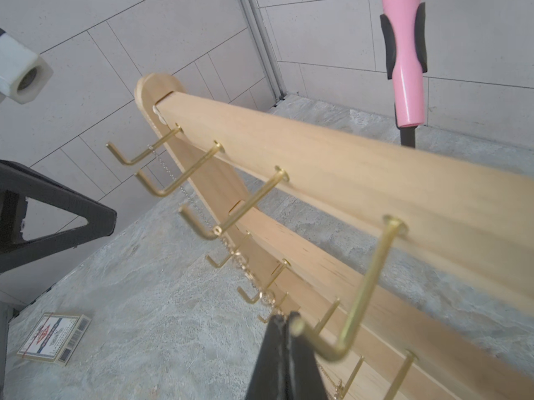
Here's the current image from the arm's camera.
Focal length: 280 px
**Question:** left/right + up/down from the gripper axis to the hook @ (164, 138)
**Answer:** left: 64 mm, then up: 35 mm

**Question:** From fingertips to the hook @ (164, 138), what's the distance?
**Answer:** 104 mm

